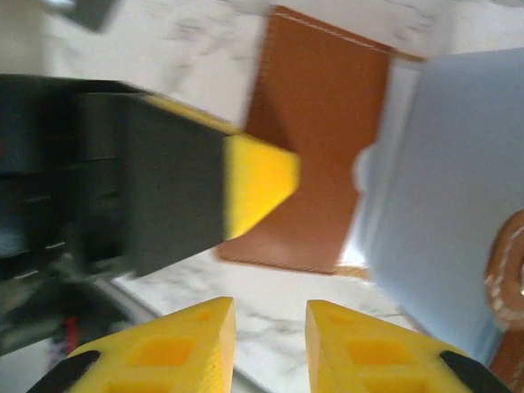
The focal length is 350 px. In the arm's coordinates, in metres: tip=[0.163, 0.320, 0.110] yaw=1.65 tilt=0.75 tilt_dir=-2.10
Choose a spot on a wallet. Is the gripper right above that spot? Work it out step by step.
Wallet: at (323, 131)
Where the gripper would land: (385, 254)
Error right in the image: about -0.022 m
Error up in the image: about 0.055 m
Image right, in the arm's axes = (cos(yaw), sin(yaw)) = (cos(1.65), sin(1.65)) = (-0.079, 0.997)
Image up, in the arm's axes = (-sin(yaw), cos(yaw)) = (-0.997, -0.079)
Move = error right * image right + error up * image up = -0.022 * (-0.079, 0.997) + 0.055 * (-0.997, -0.079) = (-0.053, -0.026) m
New position = tip + move = (0.163, 0.320) + (-0.053, -0.026) = (0.110, 0.294) m
Distance to move = sqrt((-0.053)^2 + (-0.026)^2) = 0.059 m
Lined up (within 0.02 m)? 0.059 >= 0.02, so no
